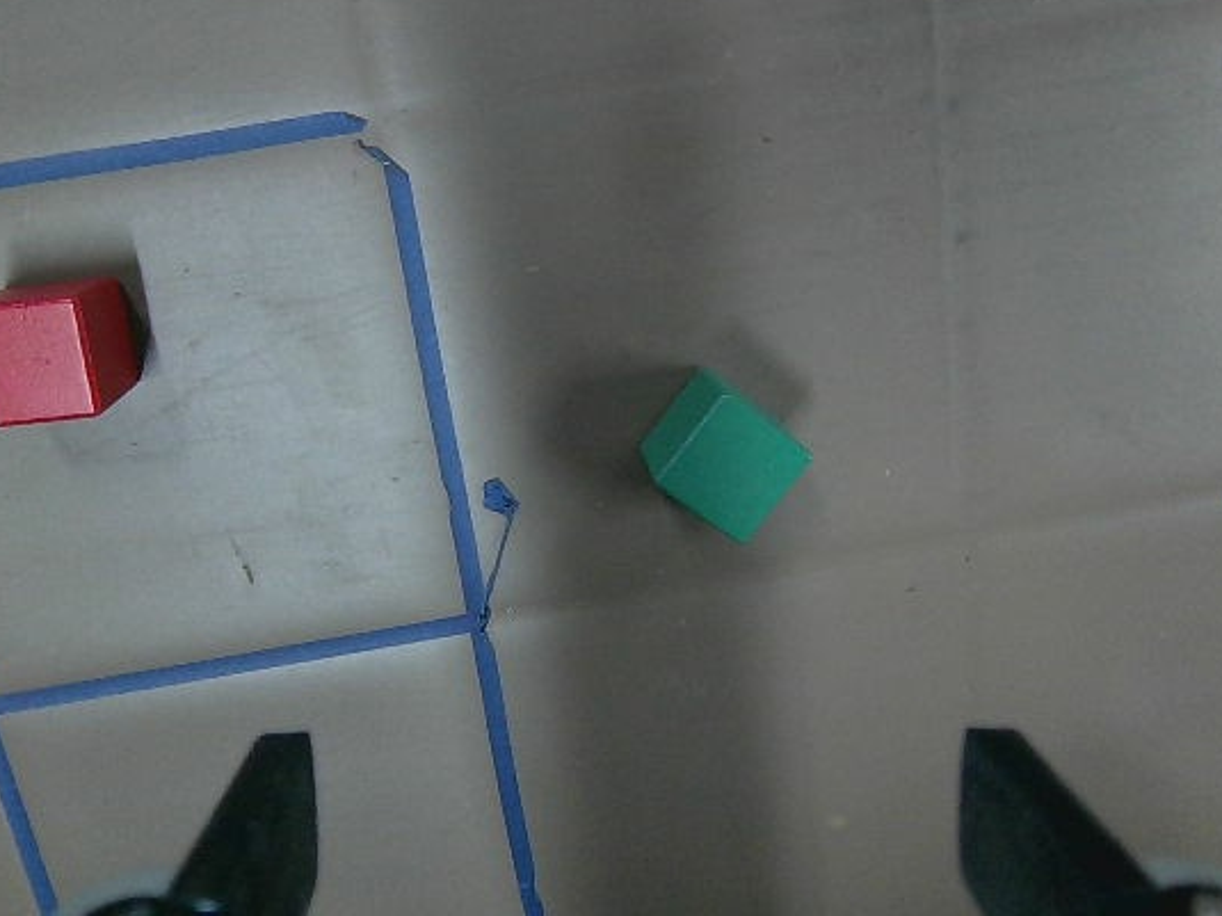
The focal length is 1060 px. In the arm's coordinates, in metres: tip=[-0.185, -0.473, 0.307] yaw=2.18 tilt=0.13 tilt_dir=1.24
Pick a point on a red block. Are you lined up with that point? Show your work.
Red block: at (46, 350)
Spot straight below the gripper: (540, 346)
Error right in the image ≈ -0.194 m
Error up in the image ≈ 0.014 m
Image right, in the arm's axes = (cos(yaw), sin(yaw)) = (cos(2.18), sin(2.18)) = (-0.572, 0.820)
Image up, in the arm's axes = (-sin(yaw), cos(yaw)) = (-0.820, -0.572)
Move = error right × image right + error up × image up = -0.194 × (-0.572, 0.820) + 0.014 × (-0.820, -0.572) = (0.099, -0.167) m
Target = tip + move = (-0.185, -0.473) + (0.099, -0.167) = (-0.086, -0.640) m
Distance to move = √(0.099² + (-0.167)²) = 0.194 m
Lined up (within 0.02 m)? 0.194 ≥ 0.02, so no
